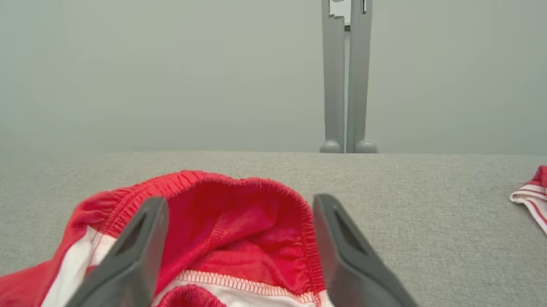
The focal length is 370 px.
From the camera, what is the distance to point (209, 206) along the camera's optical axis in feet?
0.717

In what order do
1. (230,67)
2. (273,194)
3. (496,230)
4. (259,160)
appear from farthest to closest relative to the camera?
(230,67), (259,160), (496,230), (273,194)

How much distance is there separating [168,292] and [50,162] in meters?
0.392

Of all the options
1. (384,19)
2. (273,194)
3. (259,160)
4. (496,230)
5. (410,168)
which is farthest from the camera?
(384,19)

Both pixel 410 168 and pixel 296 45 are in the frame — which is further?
pixel 296 45

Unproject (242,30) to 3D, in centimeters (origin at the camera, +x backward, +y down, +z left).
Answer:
(-66.4, -21.8, 5.5)

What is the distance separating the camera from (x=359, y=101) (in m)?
0.689

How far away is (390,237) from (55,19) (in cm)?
76.0

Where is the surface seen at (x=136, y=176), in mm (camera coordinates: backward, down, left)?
(-414, 27, 160)

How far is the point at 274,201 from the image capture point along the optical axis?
0.240 m

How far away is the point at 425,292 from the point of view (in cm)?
24.1

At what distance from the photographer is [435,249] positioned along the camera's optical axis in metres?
0.275

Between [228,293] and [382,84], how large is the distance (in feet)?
1.787

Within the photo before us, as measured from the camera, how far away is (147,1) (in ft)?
2.188

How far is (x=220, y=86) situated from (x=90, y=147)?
0.390 m

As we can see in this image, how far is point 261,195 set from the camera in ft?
0.770

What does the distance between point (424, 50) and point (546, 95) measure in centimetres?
20.1

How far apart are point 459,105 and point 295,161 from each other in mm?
380

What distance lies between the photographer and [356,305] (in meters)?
0.079

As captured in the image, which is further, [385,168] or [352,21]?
[352,21]

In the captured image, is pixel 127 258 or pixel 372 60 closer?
pixel 127 258

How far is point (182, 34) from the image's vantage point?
68.5 cm

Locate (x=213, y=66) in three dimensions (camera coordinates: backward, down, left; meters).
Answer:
(-0.703, -0.166, 0.114)
